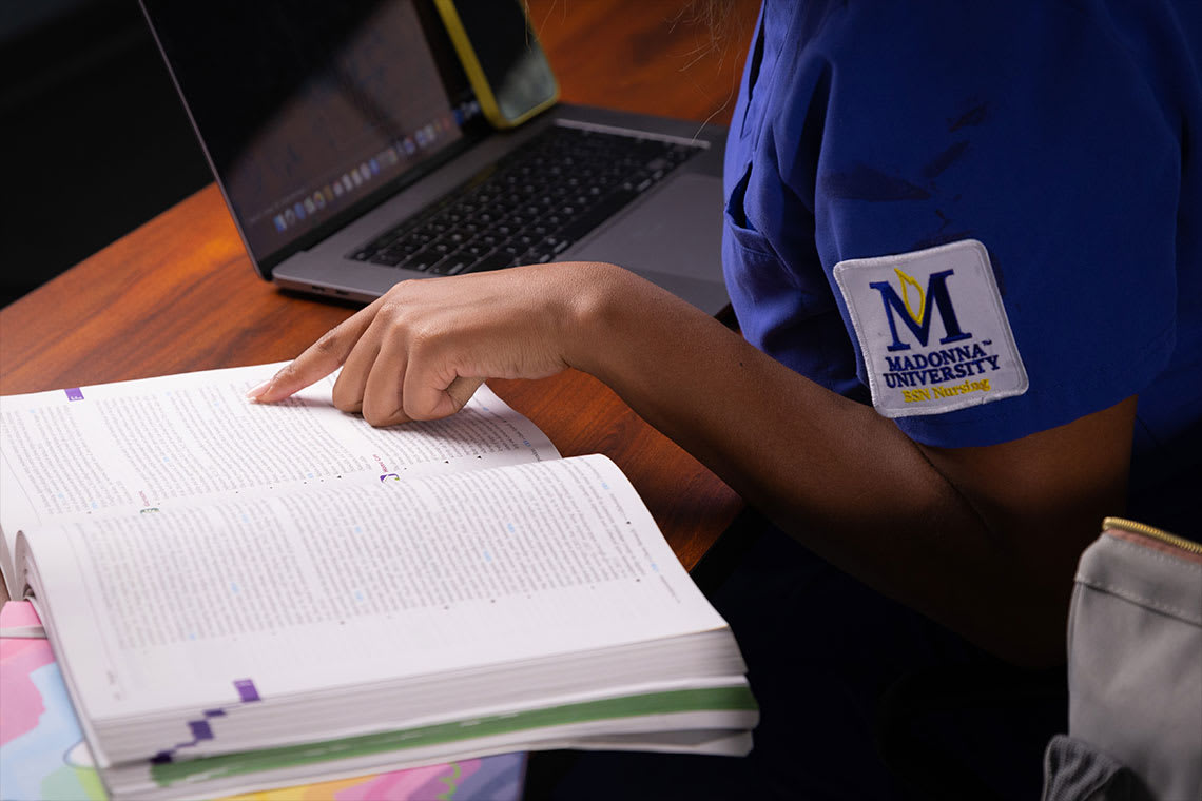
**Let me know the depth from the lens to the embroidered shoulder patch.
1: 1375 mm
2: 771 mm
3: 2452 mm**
2: 771 mm

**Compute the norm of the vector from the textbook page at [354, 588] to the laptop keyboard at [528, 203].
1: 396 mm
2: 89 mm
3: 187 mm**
1: 396 mm

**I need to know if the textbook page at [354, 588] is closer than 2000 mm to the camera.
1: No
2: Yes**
2: Yes

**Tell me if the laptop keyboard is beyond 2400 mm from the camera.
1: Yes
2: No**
2: No

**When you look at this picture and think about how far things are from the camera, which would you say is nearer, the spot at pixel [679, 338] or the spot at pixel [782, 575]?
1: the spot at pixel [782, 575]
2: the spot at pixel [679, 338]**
2: the spot at pixel [679, 338]

